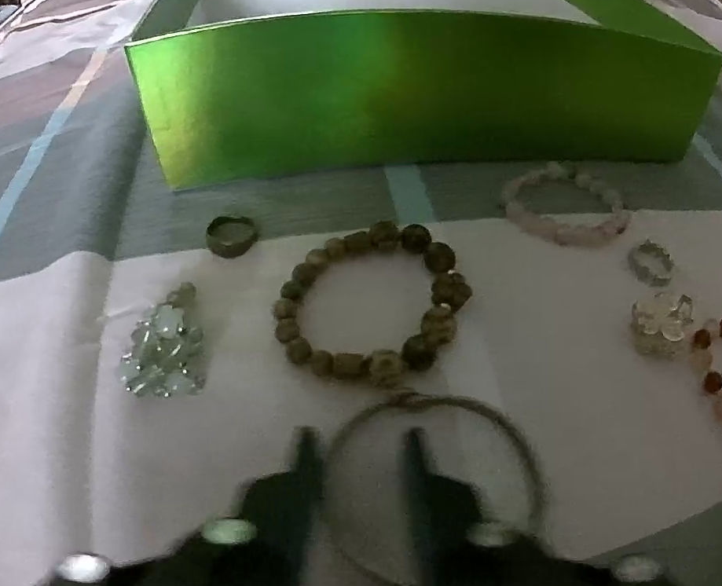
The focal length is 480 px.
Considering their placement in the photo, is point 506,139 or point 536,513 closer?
point 536,513

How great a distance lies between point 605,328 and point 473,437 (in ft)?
0.220

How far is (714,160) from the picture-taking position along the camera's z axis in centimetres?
24.1

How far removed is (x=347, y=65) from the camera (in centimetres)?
16.7

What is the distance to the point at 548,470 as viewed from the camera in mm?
125

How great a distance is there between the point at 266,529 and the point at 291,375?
0.070 metres

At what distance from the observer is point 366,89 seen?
177 mm

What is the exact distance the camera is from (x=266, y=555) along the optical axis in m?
0.070

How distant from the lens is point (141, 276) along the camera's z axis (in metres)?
0.170

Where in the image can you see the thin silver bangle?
[503,451]

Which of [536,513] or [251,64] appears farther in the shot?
[251,64]

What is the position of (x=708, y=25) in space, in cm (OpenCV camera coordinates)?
(46.1, -36.5, 44.4)

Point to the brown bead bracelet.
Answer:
(440, 258)

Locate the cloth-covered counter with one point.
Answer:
(43, 325)

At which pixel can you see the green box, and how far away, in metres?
(420, 97), 0.183 metres

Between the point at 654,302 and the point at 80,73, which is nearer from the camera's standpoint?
the point at 654,302

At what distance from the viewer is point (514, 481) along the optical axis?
0.123 m

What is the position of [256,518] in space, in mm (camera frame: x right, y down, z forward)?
(-19, 41, 79)

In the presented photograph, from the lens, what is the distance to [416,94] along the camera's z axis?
0.182 m

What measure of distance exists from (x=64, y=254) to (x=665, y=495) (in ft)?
0.779

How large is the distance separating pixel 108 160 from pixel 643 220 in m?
0.262
